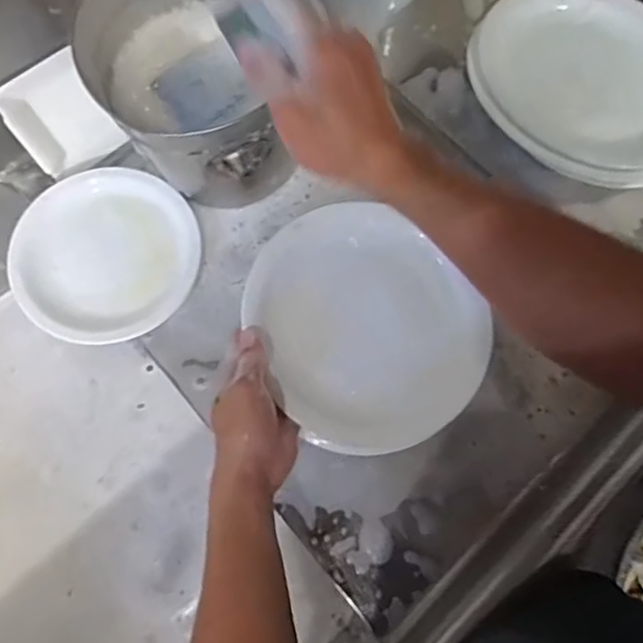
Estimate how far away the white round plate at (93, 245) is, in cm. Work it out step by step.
Edge pixels: (7, 256), (202, 256)
Physical size: about 19.8 cm
Size in the image = 202 - 7 = 195 px
Focal length: about 600 px
Distance from the camera = focal length * physical size / size in the image = 600 * 19.8 / 195 = 60.9 cm
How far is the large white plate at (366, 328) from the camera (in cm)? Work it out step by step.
Edge pixels: (366, 201), (366, 457)
Physical size: about 23.9 cm
Size in the image = 457 - 201 = 256 px
Distance from the camera = focal length * physical size / size in the image = 600 * 23.9 / 256 = 56.0 cm
